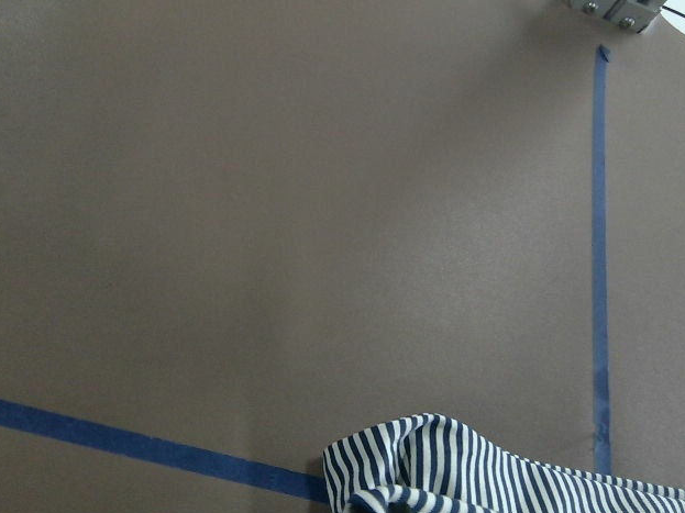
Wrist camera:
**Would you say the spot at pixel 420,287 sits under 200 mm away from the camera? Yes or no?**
No

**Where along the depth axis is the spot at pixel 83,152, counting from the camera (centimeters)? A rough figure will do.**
It's about 27 cm away.

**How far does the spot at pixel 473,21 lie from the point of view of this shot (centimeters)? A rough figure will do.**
It's roughly 37 cm from the lens.

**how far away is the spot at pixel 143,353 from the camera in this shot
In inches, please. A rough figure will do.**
9 in.

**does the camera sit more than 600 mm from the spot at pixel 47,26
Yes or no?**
No

